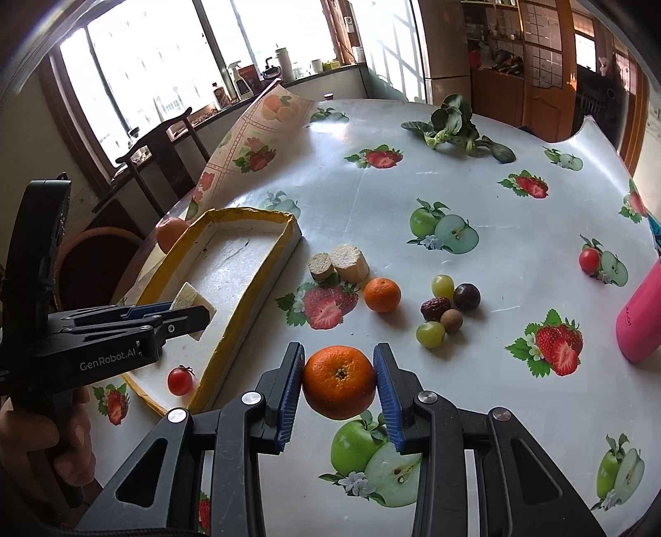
<question>how about the tray at (248,289), is it farther than 10 centimetres from the camera</question>
<answer>Yes</answer>
<question>Give me the depth of the cherry tomato at (181,380). Answer in cm. No need to be exact. Use a full sentence.</question>
<answer>In this image, the depth of the cherry tomato at (181,380) is roughly 22 centimetres.</answer>
<question>Guess how far the orange at (339,380) is from the lens. Answer in cm. No need to be exact. Use a full sentence.</question>
<answer>In this image, the depth of the orange at (339,380) is roughly 11 centimetres.</answer>
<question>What distance is point (320,338) from the camera at (cm)? No need to be exact. Use a full sentence.</question>
<answer>Relative to the camera, point (320,338) sits at a depth of 25 centimetres.</answer>
<question>How far away does point (409,94) sit from the point where this was shot (cm)? No need to be exact. Use a full sentence.</question>
<answer>Point (409,94) sits 124 centimetres from the camera.</answer>
<question>So how much further back is point (153,385) than point (379,359), then (cm)? No need to be exact. Use a full sentence.</question>
<answer>Behind point (379,359), at a greater camera distance, sits point (153,385), by 14 centimetres.</answer>
